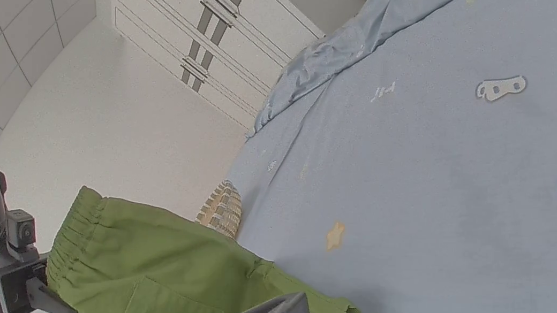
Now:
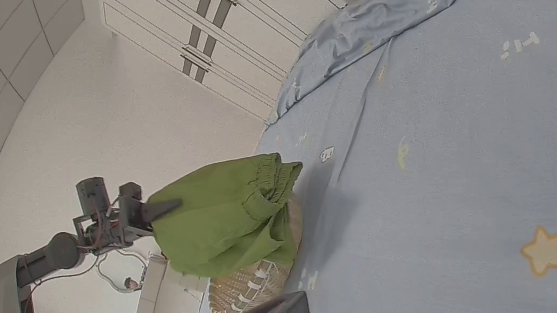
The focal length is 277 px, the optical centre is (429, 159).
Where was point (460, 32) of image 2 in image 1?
[365, 77]
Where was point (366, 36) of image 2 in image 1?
[319, 70]
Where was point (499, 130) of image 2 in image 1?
[347, 154]
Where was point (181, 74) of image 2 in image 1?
[180, 81]
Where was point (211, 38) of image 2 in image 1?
[208, 53]
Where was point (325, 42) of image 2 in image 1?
[292, 72]
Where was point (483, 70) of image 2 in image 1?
[360, 110]
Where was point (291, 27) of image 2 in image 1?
[278, 51]
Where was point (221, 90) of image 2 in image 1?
[215, 100]
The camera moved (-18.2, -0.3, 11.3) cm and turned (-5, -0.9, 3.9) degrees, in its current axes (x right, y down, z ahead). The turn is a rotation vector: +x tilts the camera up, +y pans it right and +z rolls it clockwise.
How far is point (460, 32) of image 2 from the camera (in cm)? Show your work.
Same point in image 1: (365, 77)
Lens distortion: too large to triangulate
Depth by eye ≈ 41.4 cm
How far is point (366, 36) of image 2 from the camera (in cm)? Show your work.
Same point in image 1: (319, 70)
Lens distortion: too large to triangulate
Depth by eye ≈ 65.3 cm
